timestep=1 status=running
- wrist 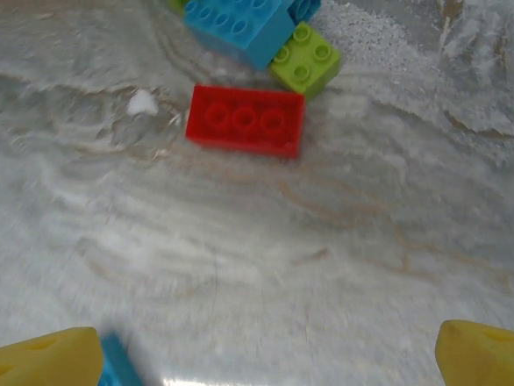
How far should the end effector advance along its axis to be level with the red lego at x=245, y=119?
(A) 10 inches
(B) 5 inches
B
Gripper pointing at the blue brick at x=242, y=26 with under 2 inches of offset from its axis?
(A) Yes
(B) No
B
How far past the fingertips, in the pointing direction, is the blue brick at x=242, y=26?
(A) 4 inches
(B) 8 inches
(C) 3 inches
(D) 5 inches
D
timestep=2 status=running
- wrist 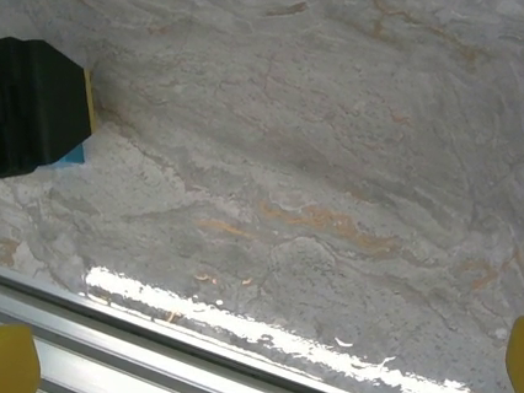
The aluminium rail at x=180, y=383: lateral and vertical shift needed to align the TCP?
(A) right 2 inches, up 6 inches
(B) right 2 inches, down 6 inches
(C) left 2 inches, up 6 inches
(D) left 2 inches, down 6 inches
D
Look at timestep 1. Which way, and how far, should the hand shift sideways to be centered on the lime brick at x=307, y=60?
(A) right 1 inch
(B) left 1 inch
A
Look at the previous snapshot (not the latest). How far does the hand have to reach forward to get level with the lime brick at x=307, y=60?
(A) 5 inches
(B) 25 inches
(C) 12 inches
A
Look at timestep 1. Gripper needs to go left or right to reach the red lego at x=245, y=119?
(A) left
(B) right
A
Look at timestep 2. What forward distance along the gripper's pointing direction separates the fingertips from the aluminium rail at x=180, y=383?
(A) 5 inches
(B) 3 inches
A
